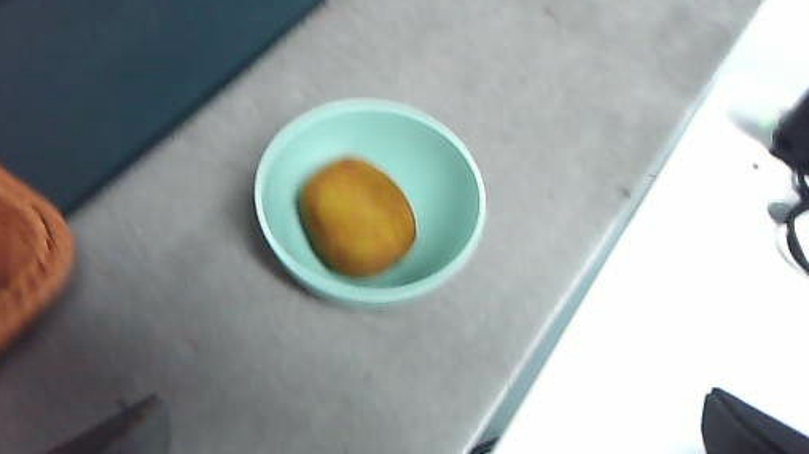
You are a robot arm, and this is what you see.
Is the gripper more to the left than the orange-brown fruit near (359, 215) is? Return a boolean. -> false
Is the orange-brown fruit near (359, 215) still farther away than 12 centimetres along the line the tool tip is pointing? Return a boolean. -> true
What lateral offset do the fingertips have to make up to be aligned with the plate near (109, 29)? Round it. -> For the plate near (109, 29): 21 centimetres left.
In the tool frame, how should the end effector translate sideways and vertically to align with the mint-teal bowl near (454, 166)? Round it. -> In gripper coordinates, pointing the fingers straight at the mint-teal bowl near (454, 166) calls for a shift of 1 centimetre right and 4 centimetres down.
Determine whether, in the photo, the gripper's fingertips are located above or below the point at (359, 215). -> The gripper's fingertips appear below the point at (359, 215) in the photo.
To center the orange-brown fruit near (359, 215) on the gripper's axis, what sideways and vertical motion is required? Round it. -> The gripper should go 4 centimetres left and 5 centimetres down.
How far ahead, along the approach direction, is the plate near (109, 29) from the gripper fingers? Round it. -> 38 centimetres more.
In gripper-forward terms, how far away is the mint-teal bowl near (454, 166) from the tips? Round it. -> Around 30 centimetres forward.
